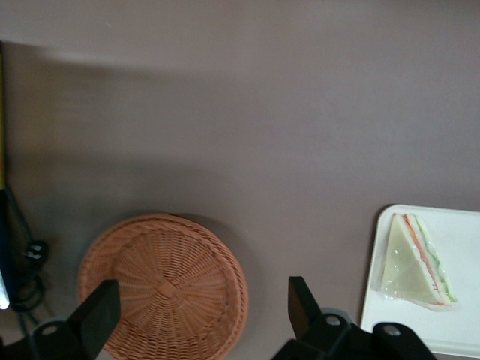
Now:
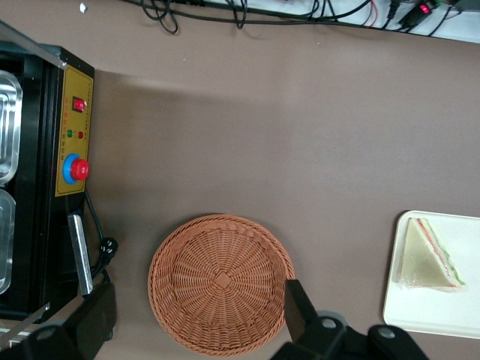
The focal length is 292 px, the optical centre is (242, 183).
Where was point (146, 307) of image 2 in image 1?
hidden
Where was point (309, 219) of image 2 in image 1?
[269, 217]
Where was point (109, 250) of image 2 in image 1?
[38, 256]
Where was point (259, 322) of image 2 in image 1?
[212, 336]
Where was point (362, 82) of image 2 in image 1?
[332, 44]
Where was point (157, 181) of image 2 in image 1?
[87, 175]
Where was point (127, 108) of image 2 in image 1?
[46, 88]
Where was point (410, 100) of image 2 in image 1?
[395, 64]
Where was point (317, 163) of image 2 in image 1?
[277, 149]
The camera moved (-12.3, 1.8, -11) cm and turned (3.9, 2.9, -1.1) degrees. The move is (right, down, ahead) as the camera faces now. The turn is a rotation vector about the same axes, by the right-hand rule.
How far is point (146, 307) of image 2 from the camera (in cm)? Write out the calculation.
Match in image 1: hidden, so can't triangulate
Depth ≈ 63.5 cm
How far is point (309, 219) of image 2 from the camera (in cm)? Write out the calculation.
Match in image 1: (269, 217)
Lens distortion: small
Corrected for the turn = (269, 217) rotated by (-3.9, -2.9, 1.1) degrees = (253, 238)
Parallax in x = 253 − 309 = -56 px
Pixels from centre = 253 − 242 = 11 px
Depth = (focal length × move right − pixels from centre × move ahead) / parallax = (292 × (-12.3) − 11 × (-11)) / (-56) = (-3591.6 − (-121)) / (-56) = -3470.6 / (-56) = 62.0 cm
